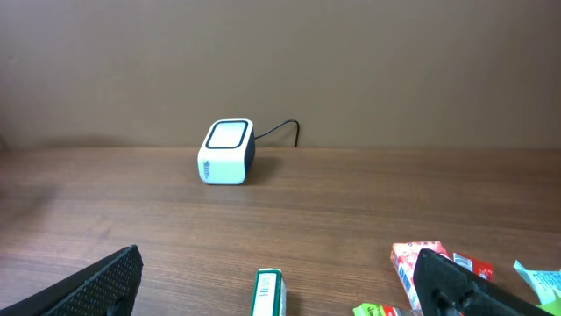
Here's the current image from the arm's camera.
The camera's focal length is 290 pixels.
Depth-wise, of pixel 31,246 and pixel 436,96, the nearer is pixel 31,246.
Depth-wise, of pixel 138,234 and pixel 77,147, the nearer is pixel 138,234.
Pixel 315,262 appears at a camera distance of 337 millimetres.
